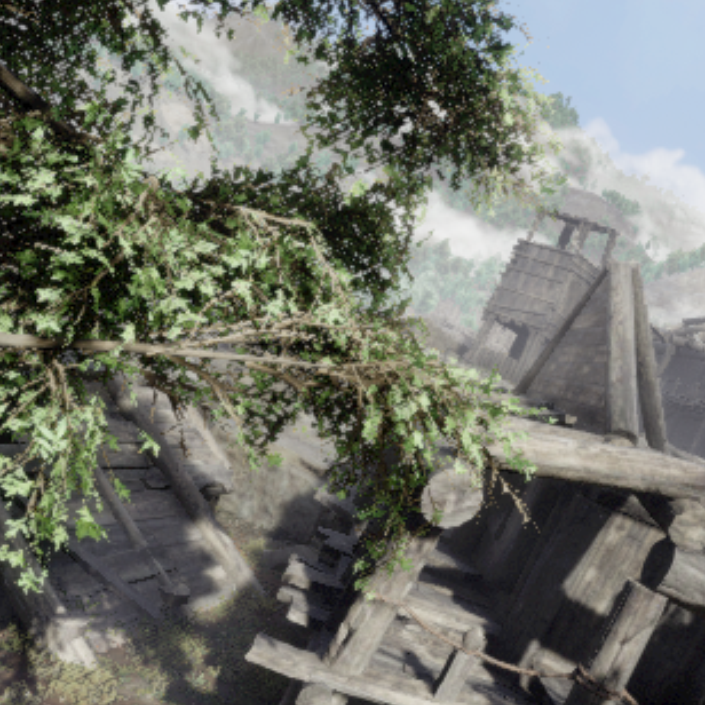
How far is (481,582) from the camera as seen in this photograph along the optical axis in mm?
11155

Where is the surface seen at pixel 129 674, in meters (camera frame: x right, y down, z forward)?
(-3.22, 4.78, 10.94)

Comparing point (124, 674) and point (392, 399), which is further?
point (124, 674)

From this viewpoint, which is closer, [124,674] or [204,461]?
[124,674]

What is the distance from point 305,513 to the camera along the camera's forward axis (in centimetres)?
1972

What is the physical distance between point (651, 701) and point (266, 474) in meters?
13.4

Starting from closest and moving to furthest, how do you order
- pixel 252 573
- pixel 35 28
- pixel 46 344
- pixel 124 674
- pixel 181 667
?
pixel 46 344
pixel 35 28
pixel 124 674
pixel 181 667
pixel 252 573

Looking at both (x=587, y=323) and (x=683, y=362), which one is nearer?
(x=587, y=323)

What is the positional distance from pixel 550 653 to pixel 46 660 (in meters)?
7.12

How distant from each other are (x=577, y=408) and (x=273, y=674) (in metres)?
6.60

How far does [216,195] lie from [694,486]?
5154 millimetres

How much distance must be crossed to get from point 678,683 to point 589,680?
10.1ft

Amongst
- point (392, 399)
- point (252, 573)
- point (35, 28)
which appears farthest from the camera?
point (252, 573)

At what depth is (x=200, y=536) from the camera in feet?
51.1

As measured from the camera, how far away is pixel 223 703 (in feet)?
35.6

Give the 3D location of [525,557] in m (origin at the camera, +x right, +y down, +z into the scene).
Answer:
(2.70, 3.20, 10.84)

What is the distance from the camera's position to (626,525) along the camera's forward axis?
28.9ft

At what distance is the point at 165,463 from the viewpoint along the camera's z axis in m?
16.3

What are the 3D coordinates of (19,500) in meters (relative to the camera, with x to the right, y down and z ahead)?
(-5.14, 2.41, 12.24)

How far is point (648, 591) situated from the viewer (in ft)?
21.7

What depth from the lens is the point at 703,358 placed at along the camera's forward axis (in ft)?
111

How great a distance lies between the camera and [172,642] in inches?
469

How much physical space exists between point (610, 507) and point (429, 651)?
9.46 feet
